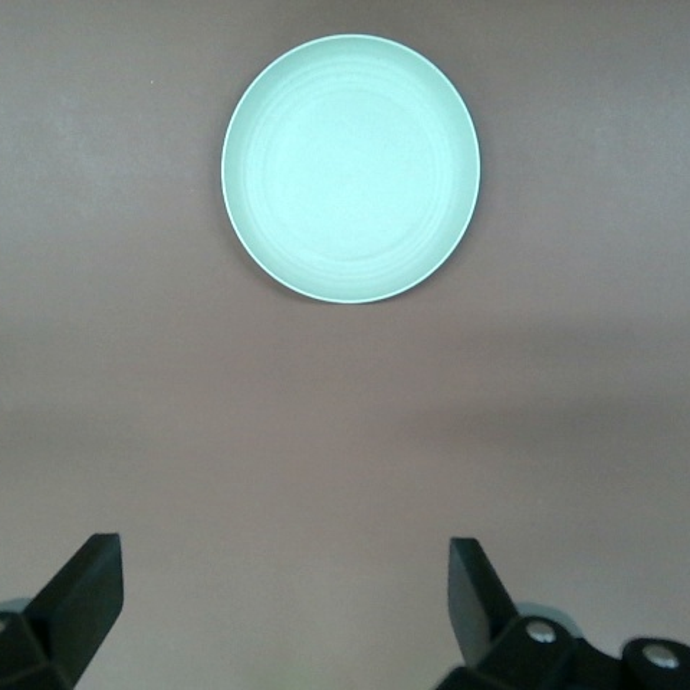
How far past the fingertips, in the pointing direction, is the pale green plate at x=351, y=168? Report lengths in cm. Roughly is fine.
Still 36 cm.

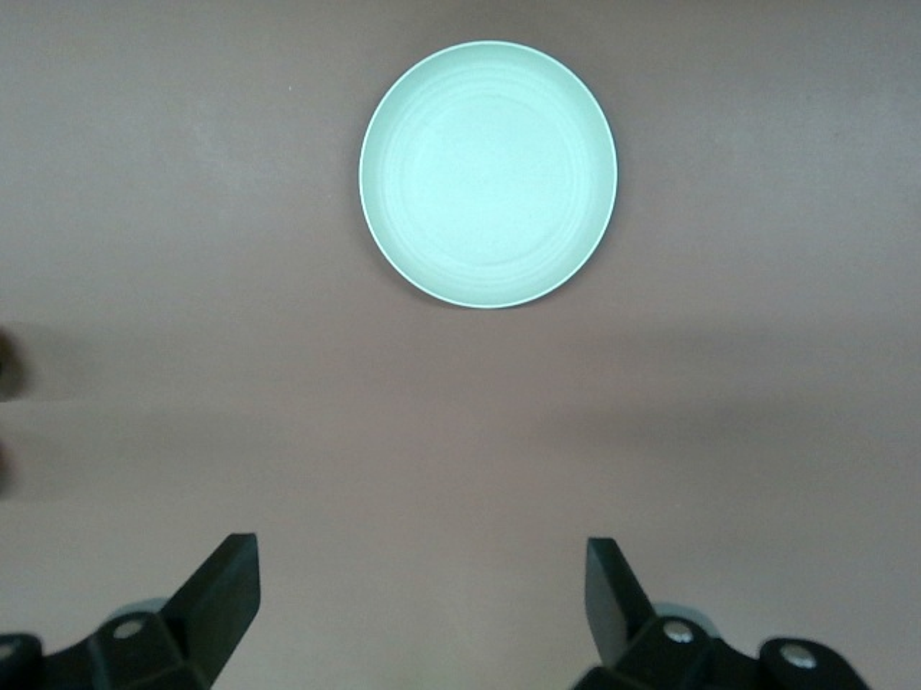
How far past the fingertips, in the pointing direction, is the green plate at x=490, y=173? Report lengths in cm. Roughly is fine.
Still 36 cm.

